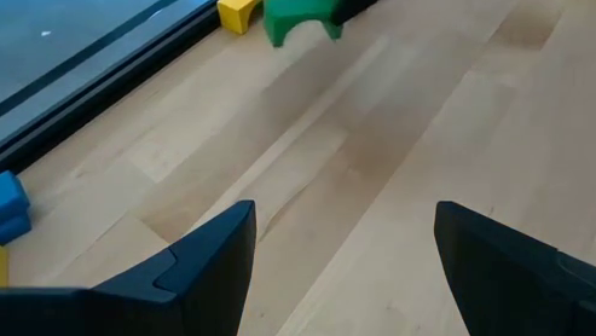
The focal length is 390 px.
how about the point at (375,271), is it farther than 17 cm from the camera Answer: yep
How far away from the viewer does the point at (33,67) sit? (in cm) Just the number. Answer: 168.4
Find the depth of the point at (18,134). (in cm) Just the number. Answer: 31.2
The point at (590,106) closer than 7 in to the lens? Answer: nope
